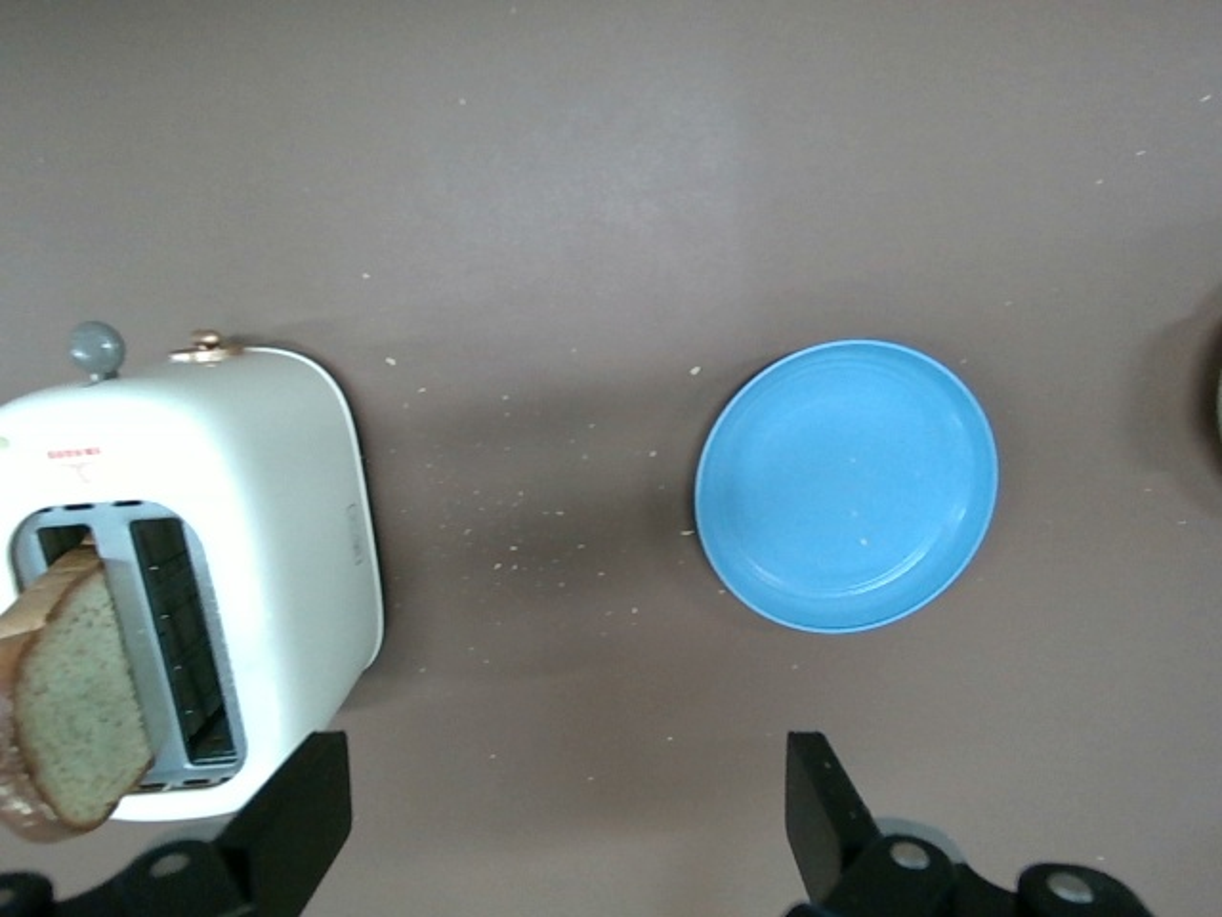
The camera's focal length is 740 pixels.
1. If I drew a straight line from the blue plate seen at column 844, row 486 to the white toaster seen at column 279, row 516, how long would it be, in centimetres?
34.9 cm
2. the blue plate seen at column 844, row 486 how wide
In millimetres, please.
200 mm
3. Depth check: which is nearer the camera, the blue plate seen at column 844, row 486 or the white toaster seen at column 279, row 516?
the white toaster
